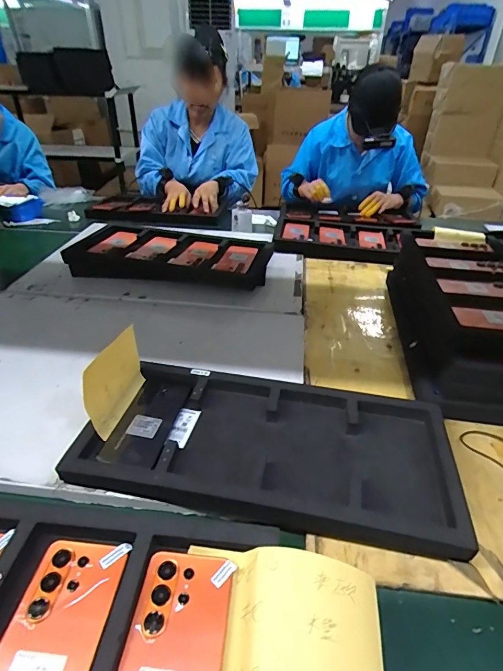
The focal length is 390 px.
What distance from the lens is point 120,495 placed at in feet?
1.61

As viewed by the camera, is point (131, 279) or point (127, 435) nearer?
point (127, 435)

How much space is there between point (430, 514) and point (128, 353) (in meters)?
0.46

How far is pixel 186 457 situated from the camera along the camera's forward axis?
0.53 metres

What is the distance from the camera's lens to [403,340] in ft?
2.56

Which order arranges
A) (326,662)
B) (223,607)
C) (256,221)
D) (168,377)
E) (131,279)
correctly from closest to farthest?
(326,662) < (223,607) < (168,377) < (131,279) < (256,221)

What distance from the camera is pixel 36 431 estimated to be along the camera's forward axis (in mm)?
578

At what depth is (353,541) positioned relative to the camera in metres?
0.45

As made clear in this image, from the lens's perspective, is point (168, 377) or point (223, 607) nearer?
point (223, 607)

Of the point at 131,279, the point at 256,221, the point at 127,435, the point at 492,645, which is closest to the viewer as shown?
the point at 492,645

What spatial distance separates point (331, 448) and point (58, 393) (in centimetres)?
44.5

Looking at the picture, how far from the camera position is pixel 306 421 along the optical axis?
57.5cm

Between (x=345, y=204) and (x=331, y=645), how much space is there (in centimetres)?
146.5

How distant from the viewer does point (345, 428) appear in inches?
22.20

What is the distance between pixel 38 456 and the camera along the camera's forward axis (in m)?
0.53

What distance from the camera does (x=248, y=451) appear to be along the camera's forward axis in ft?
1.69

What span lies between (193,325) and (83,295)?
31.2 centimetres

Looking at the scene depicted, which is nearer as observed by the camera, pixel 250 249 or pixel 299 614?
pixel 299 614

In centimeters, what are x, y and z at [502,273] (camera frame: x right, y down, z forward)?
(51.0, -12.6, 79.5)

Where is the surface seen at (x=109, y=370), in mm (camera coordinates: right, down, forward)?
(-203, 50, 558)

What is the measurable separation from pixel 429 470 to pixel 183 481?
311mm

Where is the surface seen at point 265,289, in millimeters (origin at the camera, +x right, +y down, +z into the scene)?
(33, -110, 942)

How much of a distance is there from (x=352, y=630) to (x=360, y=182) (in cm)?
142.3
